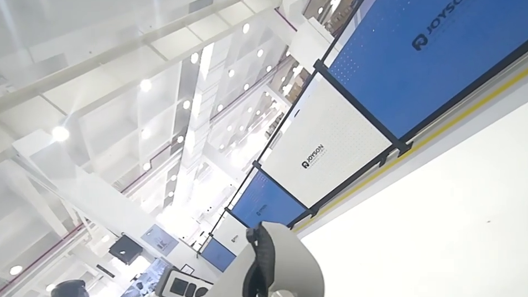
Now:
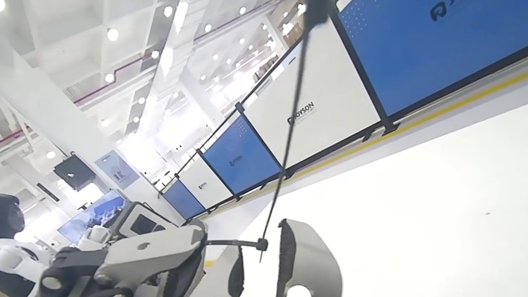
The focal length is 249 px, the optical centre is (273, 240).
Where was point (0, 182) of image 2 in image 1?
[67, 269]
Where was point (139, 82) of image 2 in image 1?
[170, 164]
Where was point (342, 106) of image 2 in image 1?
[349, 141]
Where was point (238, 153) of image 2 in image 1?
[262, 203]
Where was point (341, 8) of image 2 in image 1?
[329, 63]
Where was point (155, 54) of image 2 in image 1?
[180, 138]
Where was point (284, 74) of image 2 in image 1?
[292, 126]
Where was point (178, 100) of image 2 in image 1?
[203, 170]
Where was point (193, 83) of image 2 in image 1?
[214, 153]
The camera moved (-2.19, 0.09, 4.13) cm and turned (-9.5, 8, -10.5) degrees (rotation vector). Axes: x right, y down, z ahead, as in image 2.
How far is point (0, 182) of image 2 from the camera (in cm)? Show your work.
Same point in image 1: (67, 269)
Lens distortion: small
Without the rotation = (67, 269) rotated by (9.5, -8, 10.5) degrees = (0, 182)
Parallax in x = 0 - 0 = 0 px, too small to triangulate
Depth by eye ≈ 398.3 cm
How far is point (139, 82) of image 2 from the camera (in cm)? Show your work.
Same point in image 1: (170, 164)
Lens distortion: small
Without the rotation = (170, 164) rotated by (9.5, -8, 10.5) degrees = (139, 84)
Parallax in y = 84 - 82 = 2 px, too small to triangulate
Depth by eye ≈ 459.7 cm
